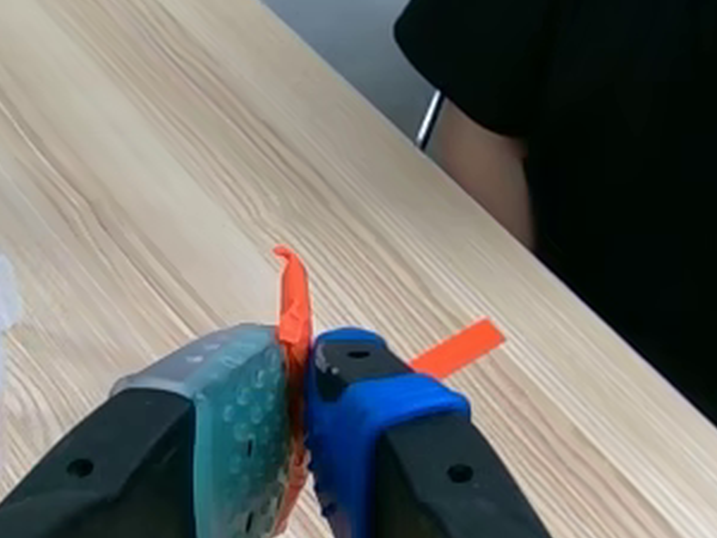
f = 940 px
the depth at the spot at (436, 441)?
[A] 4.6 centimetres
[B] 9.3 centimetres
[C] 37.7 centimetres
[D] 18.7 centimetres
B
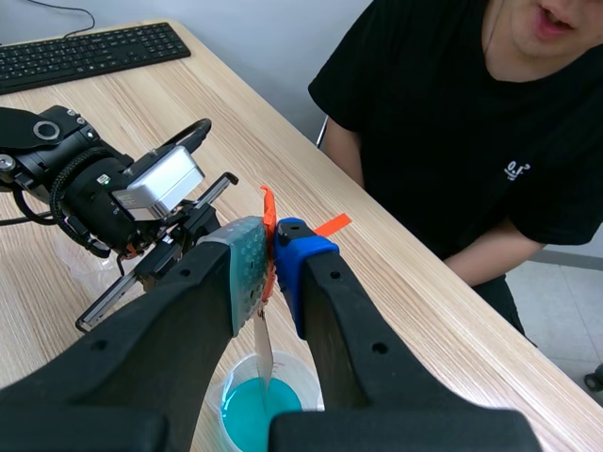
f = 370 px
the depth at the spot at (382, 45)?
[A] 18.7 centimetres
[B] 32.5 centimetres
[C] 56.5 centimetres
C
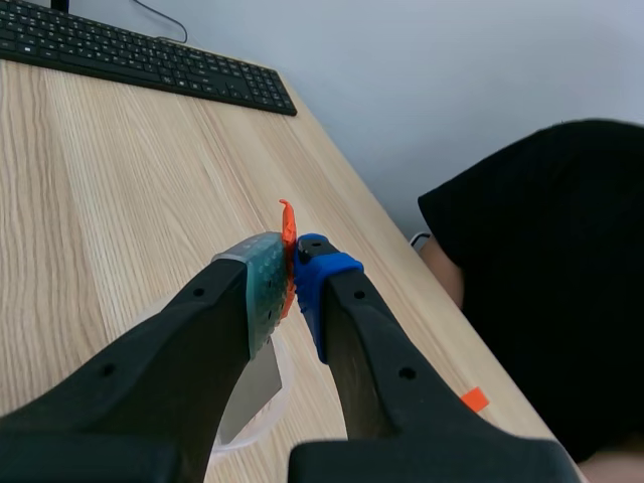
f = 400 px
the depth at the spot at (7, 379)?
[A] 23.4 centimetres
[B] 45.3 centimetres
A
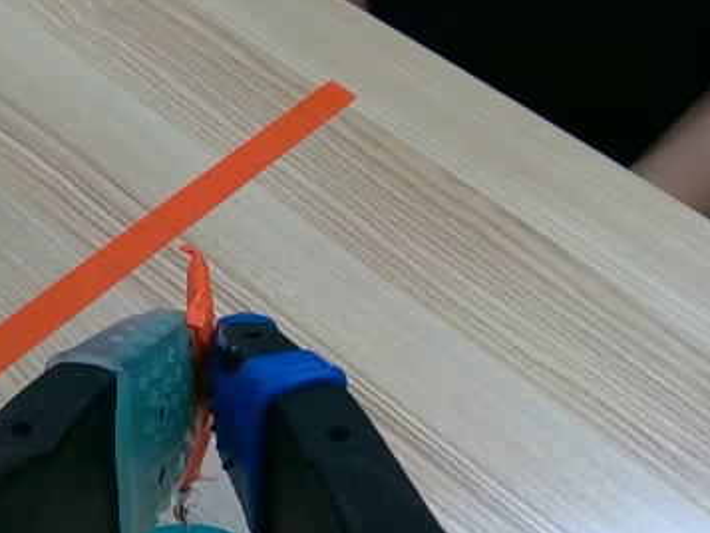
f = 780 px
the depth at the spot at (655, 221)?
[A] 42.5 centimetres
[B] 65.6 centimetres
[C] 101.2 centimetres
A
